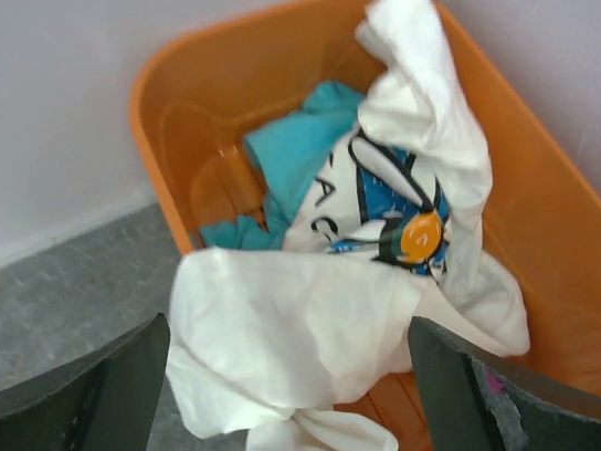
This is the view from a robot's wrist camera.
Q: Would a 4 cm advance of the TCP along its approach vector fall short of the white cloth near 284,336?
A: Yes
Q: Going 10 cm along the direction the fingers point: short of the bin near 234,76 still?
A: Yes
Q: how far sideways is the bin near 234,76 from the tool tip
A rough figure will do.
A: Left: 5 cm
